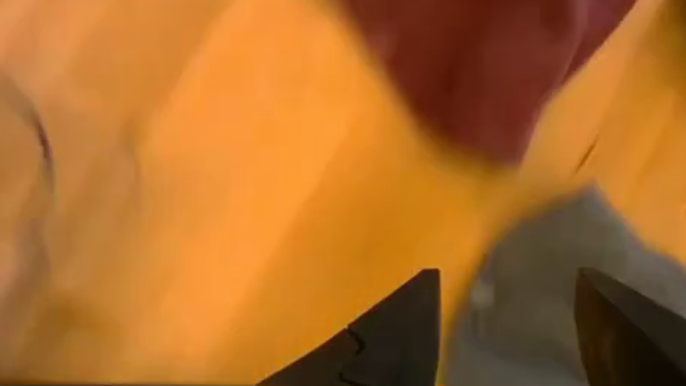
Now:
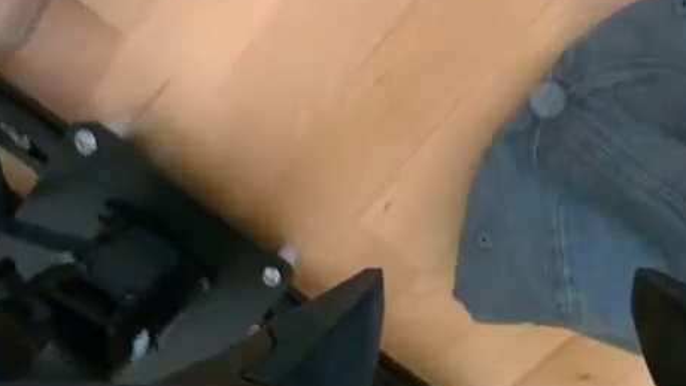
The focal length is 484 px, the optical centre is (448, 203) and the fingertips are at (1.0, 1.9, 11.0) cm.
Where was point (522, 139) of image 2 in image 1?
[472, 328]
